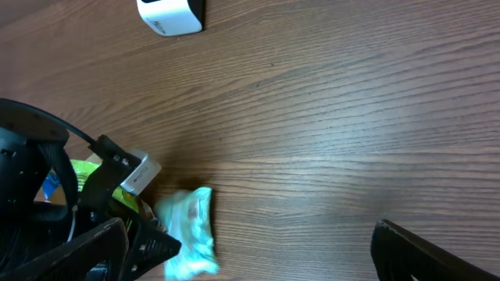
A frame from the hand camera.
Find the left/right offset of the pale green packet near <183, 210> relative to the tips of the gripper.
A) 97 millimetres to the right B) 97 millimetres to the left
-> B
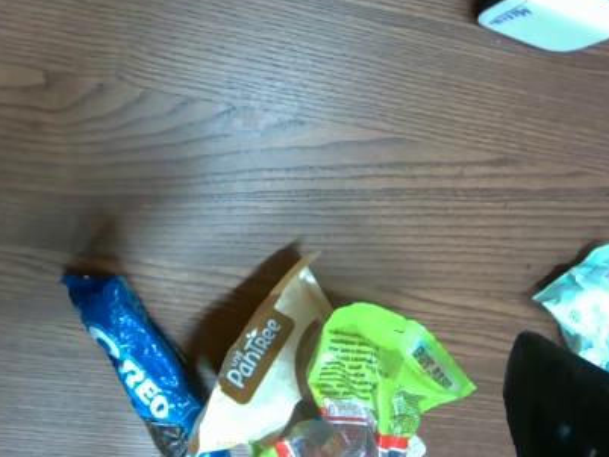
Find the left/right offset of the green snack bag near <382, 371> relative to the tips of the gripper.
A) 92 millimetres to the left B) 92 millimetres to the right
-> B
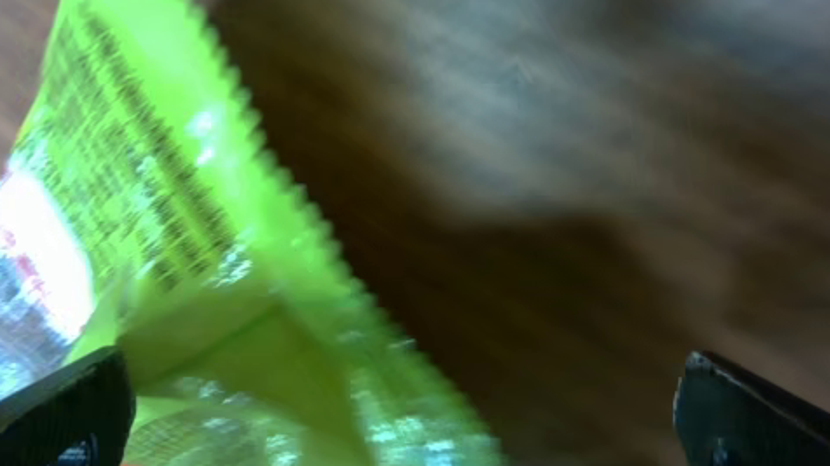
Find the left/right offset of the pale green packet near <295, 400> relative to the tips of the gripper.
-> 18 millimetres to the left
